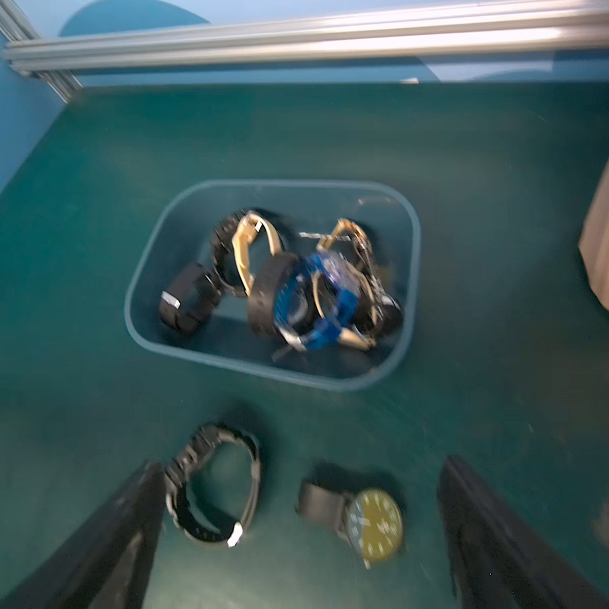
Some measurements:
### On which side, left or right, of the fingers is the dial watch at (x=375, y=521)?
right

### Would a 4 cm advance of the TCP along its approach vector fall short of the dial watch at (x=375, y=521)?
yes

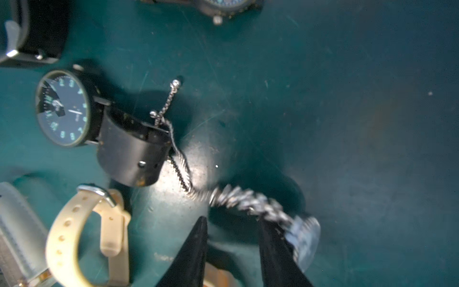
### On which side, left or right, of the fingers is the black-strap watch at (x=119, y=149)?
left

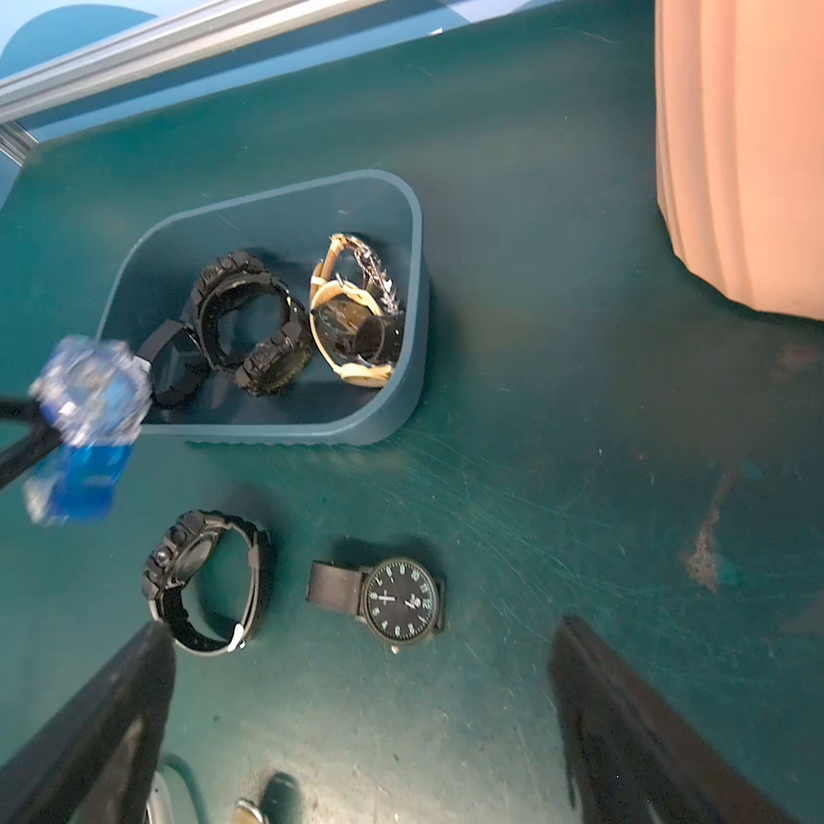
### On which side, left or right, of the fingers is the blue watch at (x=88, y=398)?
left

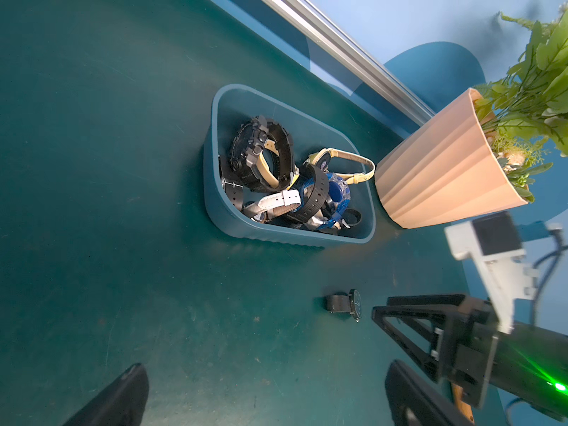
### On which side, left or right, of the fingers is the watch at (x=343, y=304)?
right

